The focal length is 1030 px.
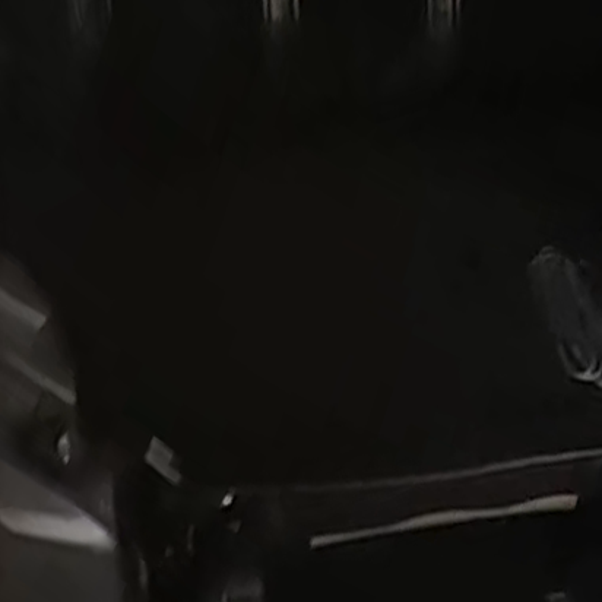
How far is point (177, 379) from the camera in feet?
7.32

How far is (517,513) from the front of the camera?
2.939 feet

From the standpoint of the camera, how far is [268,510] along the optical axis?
0.86 metres

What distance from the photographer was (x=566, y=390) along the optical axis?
95.7cm

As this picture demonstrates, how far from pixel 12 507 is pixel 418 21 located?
1.30 m

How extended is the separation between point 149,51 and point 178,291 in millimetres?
489

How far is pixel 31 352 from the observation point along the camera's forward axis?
906 millimetres

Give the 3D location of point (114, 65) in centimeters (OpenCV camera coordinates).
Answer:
(-32.5, -41.2, 184.1)

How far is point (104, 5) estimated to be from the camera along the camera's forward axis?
68.55 inches

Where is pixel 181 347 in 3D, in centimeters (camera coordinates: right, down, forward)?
(-25.1, 9.8, 218.4)

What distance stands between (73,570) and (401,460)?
554 mm

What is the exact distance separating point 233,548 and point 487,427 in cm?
35.8

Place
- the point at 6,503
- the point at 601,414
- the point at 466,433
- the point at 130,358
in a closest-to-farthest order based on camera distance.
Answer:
the point at 6,503 → the point at 601,414 → the point at 466,433 → the point at 130,358

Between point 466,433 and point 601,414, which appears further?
point 466,433

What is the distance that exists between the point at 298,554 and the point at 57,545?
0.20m

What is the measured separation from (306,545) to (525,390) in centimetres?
28.3

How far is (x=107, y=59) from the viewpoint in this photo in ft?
5.96

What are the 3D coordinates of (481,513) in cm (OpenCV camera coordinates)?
(15.9, 18.8, 89.5)

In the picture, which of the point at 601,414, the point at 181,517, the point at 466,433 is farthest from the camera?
the point at 466,433

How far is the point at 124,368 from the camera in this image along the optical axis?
2179mm

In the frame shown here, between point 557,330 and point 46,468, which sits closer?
point 46,468

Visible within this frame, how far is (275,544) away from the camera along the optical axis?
0.84 metres
